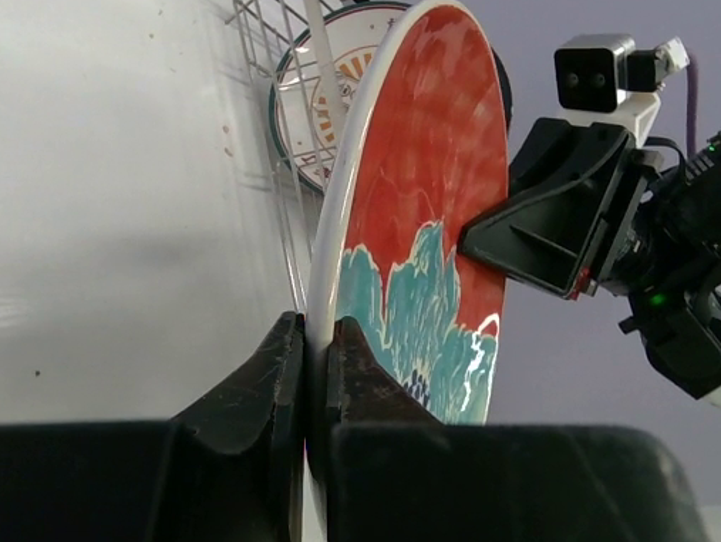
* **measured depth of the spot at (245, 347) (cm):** 42.4
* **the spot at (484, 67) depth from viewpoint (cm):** 22.3
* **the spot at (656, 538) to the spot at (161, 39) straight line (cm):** 47.4
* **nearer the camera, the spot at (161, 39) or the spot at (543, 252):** spot at (543, 252)
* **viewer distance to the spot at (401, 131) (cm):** 19.0
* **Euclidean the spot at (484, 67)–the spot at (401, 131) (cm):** 5.9
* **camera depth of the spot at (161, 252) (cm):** 36.7
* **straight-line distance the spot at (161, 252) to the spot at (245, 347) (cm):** 10.1
